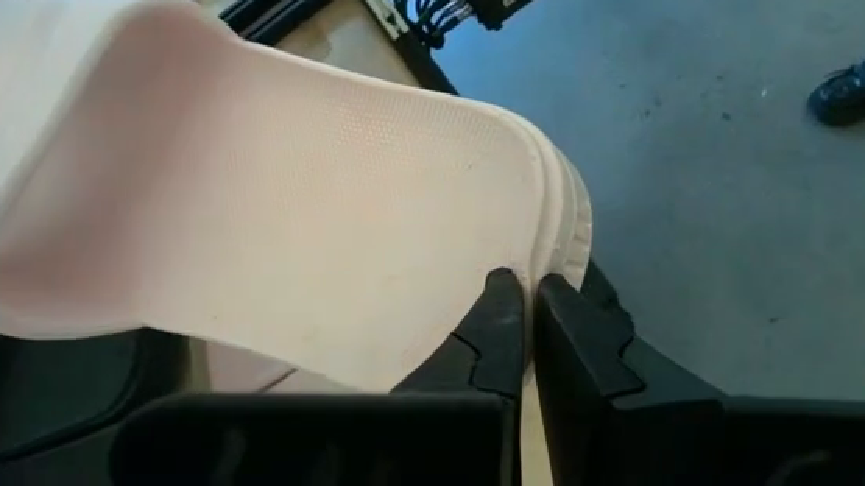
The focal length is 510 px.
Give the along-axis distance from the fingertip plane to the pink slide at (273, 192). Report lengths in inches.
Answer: 2.5 inches
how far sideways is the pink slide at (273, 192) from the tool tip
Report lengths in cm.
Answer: 8.0 centimetres left
